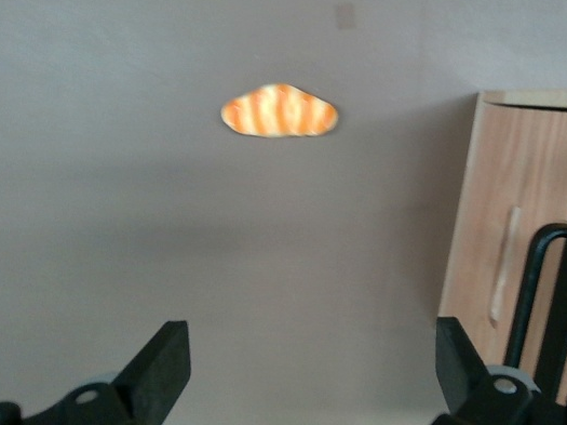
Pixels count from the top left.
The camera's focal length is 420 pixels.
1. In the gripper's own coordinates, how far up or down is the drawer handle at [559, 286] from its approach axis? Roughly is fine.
2 in down
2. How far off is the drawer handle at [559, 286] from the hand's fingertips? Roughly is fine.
About 9 in
